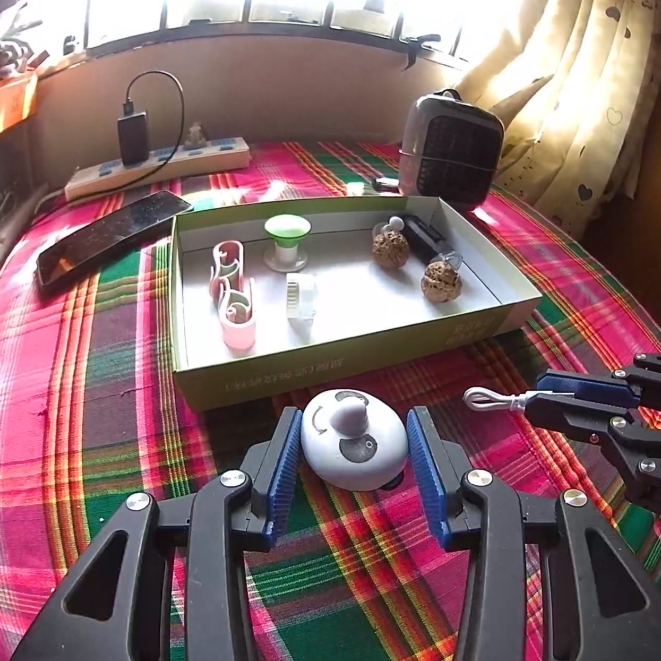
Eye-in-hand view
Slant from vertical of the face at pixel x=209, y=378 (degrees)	2
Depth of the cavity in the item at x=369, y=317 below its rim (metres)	0.04
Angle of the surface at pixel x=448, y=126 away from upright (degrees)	6
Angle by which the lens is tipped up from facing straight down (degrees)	43
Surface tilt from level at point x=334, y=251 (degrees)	2
